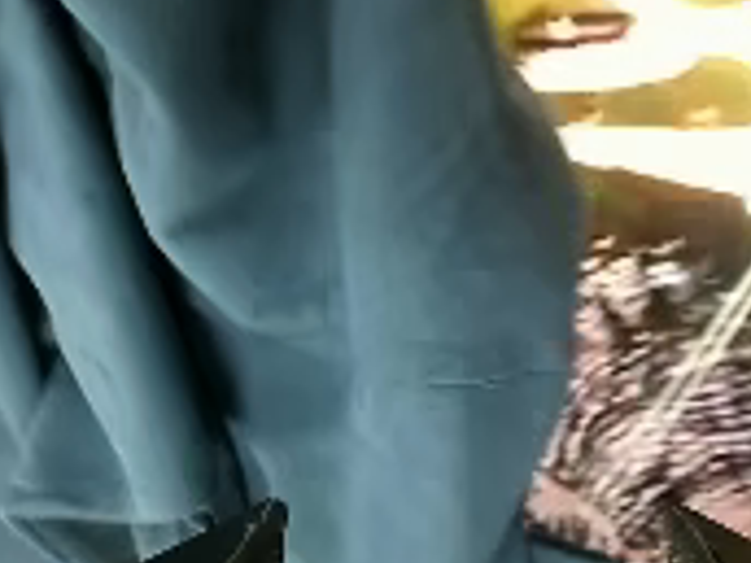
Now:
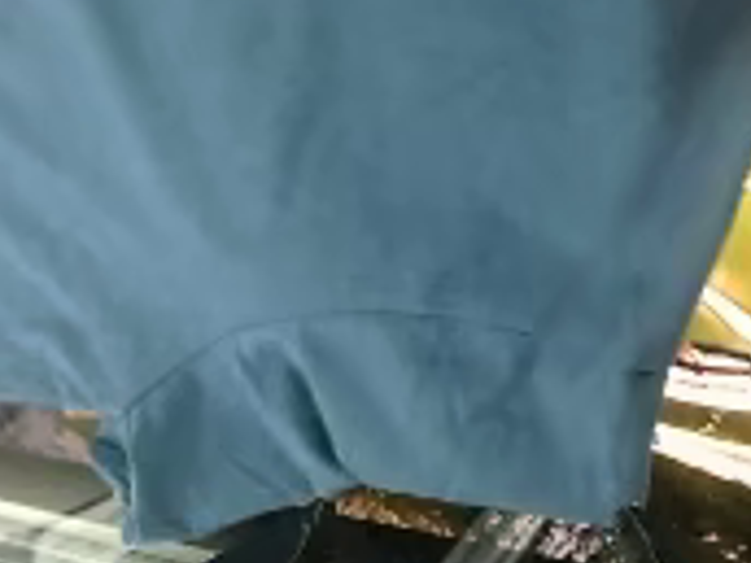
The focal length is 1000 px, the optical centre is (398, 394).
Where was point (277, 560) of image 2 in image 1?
on the gripper
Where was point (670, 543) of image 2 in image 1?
on the gripper
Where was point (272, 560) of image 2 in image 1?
on the gripper
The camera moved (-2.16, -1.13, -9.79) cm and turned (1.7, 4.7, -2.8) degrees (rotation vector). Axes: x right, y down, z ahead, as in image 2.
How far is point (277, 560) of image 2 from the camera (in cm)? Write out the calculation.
In image 1: it moves with the camera, so can't triangulate
Estimated depth ≈ 14.6 cm
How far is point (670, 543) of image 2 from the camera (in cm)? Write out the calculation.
In image 1: it moves with the camera, so can't triangulate
Estimated depth ≈ 15.6 cm
